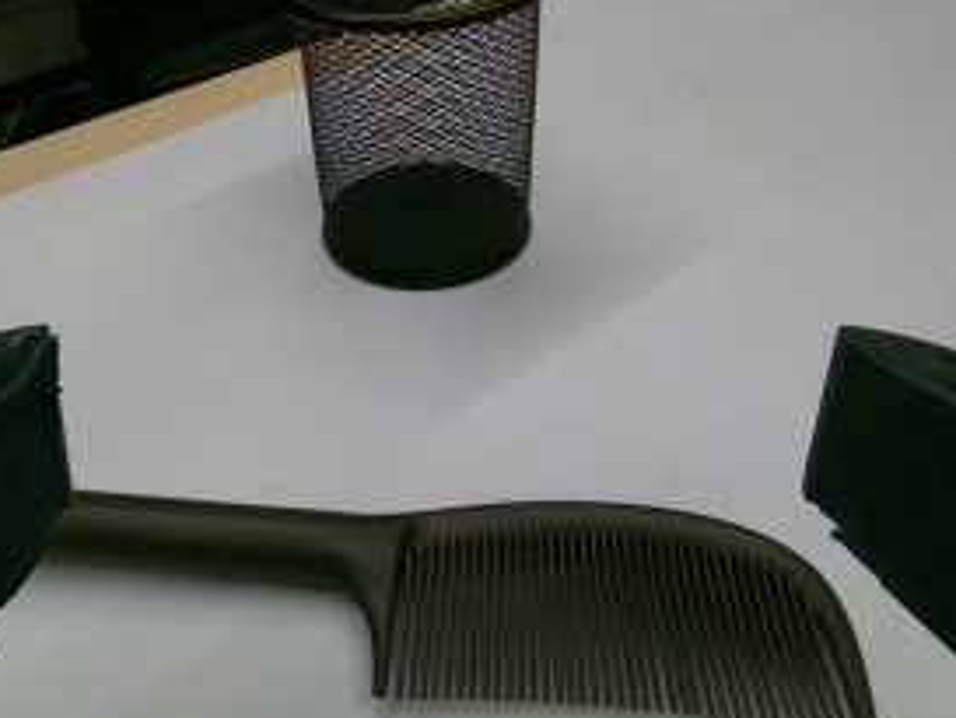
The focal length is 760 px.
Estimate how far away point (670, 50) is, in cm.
42.3
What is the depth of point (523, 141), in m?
0.261
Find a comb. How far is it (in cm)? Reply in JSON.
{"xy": [541, 604], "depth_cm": 17.7}
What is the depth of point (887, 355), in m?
0.082
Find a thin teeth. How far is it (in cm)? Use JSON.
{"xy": [590, 614], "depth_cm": 17.6}
